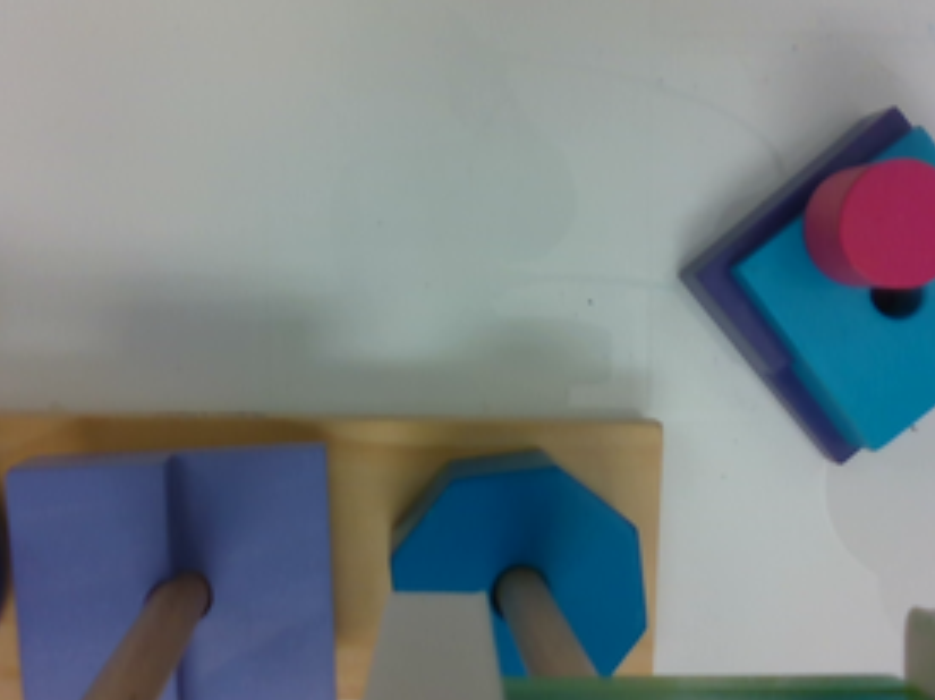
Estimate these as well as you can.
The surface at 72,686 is 55 millimetres above the work surface.
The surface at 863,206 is 53 millimetres above the work surface.
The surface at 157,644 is 93 millimetres above the work surface.
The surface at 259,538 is 47 millimetres above the work surface.
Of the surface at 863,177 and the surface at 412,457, the surface at 863,177 is higher.
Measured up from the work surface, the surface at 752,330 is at 18 millimetres.
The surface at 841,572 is 0 millimetres above the work surface.
